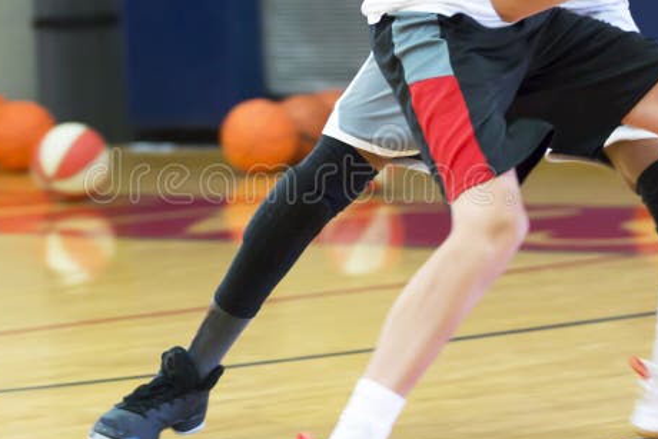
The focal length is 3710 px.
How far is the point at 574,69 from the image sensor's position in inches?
214

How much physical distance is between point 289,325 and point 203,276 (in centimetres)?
176

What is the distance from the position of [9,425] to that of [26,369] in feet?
3.67

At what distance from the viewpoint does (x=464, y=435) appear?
605 centimetres

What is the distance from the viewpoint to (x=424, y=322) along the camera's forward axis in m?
4.93

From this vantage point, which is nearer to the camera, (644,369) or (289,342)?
(644,369)

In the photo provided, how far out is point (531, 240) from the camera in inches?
439

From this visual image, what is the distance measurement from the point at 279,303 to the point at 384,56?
384 cm

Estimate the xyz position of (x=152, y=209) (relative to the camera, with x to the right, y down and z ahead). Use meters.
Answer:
(-0.66, -0.04, 13.87)

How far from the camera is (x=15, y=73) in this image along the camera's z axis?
2199cm

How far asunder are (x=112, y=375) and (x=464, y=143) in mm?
2530

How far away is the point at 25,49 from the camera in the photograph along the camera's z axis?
72.3 ft

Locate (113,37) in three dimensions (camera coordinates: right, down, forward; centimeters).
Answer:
(-116, -98, 1995)

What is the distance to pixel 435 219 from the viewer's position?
12.2 meters

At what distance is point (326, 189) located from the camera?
19.2ft

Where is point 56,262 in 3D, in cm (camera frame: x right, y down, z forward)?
(-82, 13, 1110)

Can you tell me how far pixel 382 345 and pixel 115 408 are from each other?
46.0 inches

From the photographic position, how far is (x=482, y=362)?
24.1 ft

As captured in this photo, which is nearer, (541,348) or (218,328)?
(218,328)

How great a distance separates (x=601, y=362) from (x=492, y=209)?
231cm

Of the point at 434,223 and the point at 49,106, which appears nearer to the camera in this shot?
the point at 434,223

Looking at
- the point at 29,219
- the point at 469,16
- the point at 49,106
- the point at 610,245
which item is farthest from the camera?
the point at 49,106

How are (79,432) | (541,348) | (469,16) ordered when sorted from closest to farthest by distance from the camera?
1. (469,16)
2. (79,432)
3. (541,348)
